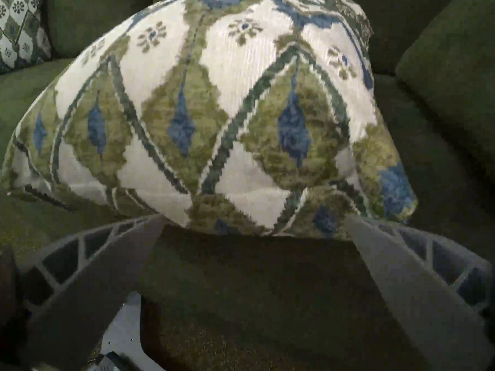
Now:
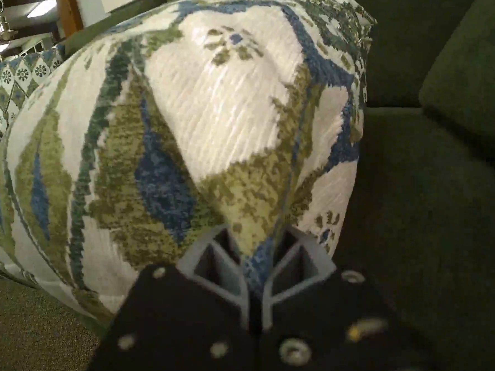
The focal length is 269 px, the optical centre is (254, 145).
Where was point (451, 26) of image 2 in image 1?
[433, 9]
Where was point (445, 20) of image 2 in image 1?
[429, 2]
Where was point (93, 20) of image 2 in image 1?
out of view
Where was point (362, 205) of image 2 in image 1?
hidden
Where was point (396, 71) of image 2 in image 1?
[379, 41]
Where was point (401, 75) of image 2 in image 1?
[383, 46]
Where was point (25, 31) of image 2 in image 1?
out of view
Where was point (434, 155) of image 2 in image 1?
[403, 123]
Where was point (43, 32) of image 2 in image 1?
out of view
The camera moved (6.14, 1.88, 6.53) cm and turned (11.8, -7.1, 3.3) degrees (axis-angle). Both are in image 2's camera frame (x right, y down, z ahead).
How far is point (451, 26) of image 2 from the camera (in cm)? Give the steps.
Same point in image 1: (433, 9)
Lens distortion: too large to triangulate
Depth by eye ≈ 48.6 cm
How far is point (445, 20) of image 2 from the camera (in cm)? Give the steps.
Same point in image 1: (429, 2)
Lens distortion: too large to triangulate
Depth by eye ≈ 49.1 cm
